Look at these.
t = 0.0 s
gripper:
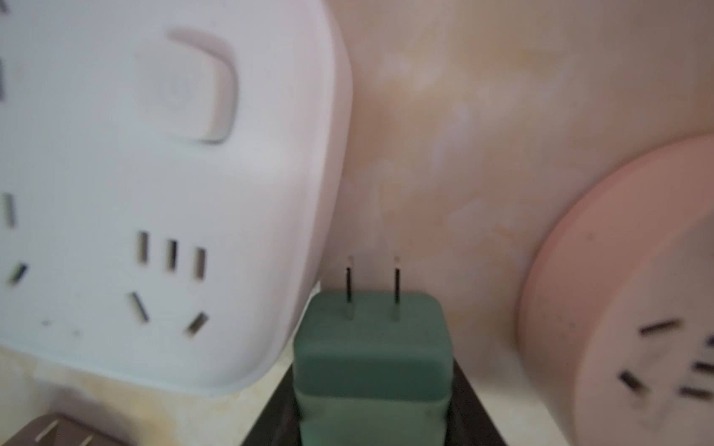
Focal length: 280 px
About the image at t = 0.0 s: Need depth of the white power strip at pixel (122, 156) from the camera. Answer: About 5.8 centimeters
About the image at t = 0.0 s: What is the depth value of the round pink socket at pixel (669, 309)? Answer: About 5.6 centimeters
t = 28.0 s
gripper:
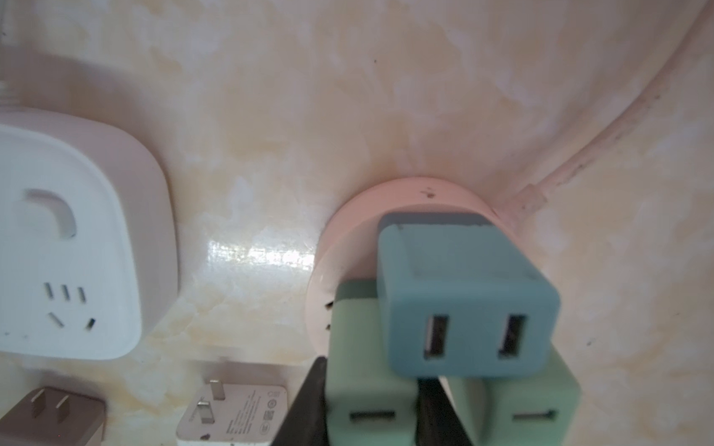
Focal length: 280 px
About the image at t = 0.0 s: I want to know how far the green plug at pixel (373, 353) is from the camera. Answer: About 6.9 centimeters
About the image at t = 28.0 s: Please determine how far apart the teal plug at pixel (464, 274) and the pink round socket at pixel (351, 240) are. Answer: About 5.0 centimeters
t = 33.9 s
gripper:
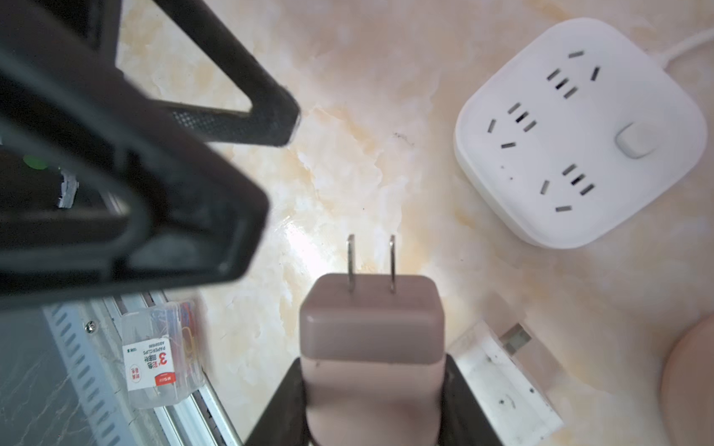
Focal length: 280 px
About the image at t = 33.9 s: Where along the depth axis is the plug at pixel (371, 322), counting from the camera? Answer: About 7.4 centimeters
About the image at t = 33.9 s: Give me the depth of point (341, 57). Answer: About 21.5 centimeters
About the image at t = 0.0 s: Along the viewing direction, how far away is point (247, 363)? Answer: About 6.9 centimeters
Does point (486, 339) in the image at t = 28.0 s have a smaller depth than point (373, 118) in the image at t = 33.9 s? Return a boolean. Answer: True
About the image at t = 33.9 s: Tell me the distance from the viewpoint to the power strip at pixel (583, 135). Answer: About 13.9 centimeters
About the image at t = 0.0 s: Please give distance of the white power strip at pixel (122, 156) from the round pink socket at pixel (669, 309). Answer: About 11.5 centimeters
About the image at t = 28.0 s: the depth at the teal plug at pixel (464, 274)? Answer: About 6.7 centimeters
